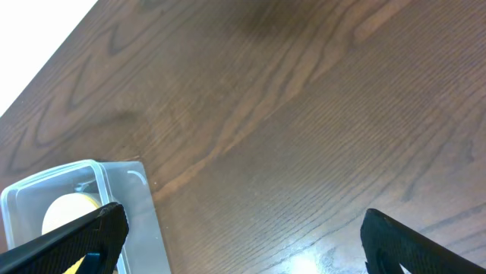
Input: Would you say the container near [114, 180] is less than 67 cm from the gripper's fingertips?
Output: Yep
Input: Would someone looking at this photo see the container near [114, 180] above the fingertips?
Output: Yep
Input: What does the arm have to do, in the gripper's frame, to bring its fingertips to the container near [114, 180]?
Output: 16.3 cm left, then 11.0 cm down, then 18.8 cm forward
